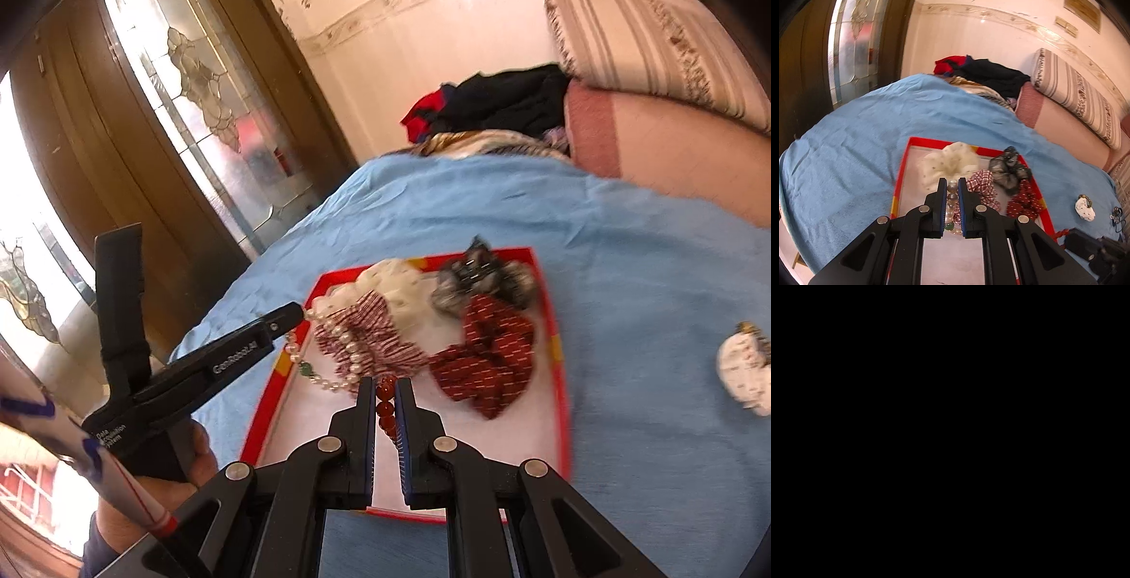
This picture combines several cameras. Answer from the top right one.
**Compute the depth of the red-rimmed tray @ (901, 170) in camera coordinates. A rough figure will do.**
8in.

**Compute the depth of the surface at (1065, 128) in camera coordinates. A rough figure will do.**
20in.

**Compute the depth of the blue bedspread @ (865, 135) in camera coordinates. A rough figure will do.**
10in.

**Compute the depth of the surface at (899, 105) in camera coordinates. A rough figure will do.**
16in.

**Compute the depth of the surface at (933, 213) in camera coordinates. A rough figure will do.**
3in.

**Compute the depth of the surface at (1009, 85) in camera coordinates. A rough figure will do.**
25in.

